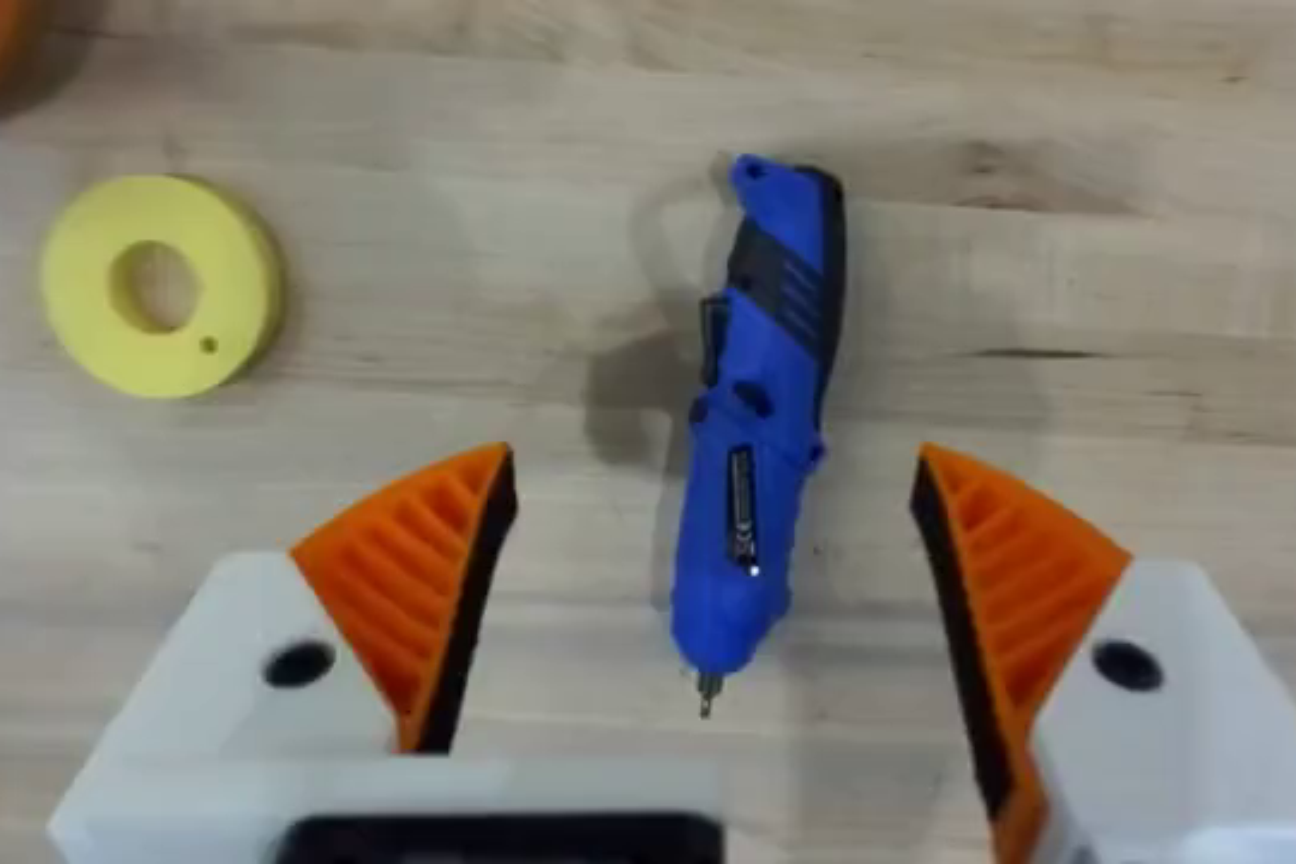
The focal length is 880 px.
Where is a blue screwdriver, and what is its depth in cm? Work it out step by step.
Pixel: (757, 433)
Edges: (689, 429), (823, 447)
Apparent size = √((823 − 689)² + (447 − 429)²) = 135 px
Physical size ≈ 5.3 cm
Distance from the camera = focal length × physical size ÷ apparent size = 880 × 5.3 ÷ 135 = 34.5 cm
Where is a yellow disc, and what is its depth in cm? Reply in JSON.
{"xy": [159, 282], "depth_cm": 36.1}
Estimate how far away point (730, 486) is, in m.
0.337
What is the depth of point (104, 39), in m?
0.348
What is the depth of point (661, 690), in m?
0.397
